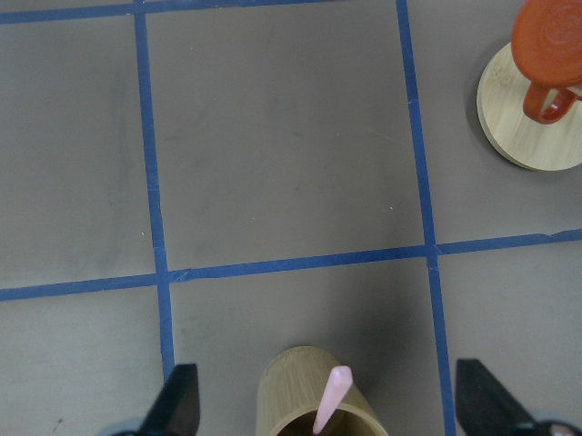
<question>Should a person facing the camera turn left to look at the wooden stand near column 523, row 127?
A. yes
B. no</question>
<answer>A.</answer>
<question>Someone sees this photo reflected in a mirror. Which half, left or right, should they look at to find the orange mug near column 546, row 37?
A. left
B. right</question>
<answer>A.</answer>
<question>Which side should I shove the orange mug near column 546, row 37 from, right or left, so it slides out of the frame across the more distant side edge?
A. right
B. left</question>
<answer>A.</answer>
